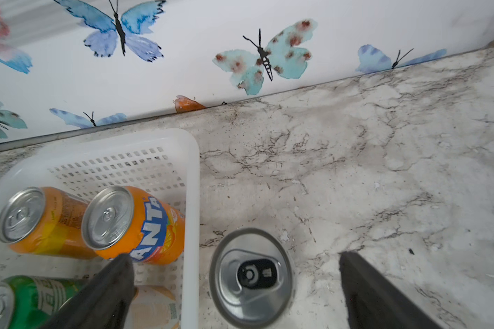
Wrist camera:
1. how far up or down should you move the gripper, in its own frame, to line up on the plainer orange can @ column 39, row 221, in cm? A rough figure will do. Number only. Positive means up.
-9
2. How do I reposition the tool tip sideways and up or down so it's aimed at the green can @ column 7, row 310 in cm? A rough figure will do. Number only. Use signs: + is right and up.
[-19, -12]
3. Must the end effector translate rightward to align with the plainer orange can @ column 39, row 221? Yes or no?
no
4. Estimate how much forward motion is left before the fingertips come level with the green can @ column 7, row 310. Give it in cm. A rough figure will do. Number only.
5
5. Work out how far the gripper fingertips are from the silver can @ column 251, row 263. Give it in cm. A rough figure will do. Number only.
6
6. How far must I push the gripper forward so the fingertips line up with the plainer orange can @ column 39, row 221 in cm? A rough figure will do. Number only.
11
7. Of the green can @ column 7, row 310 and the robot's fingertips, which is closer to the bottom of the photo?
the green can @ column 7, row 310
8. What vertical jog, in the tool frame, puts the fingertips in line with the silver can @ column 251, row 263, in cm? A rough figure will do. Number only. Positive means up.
-5
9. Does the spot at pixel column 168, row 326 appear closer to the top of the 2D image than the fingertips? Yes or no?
no
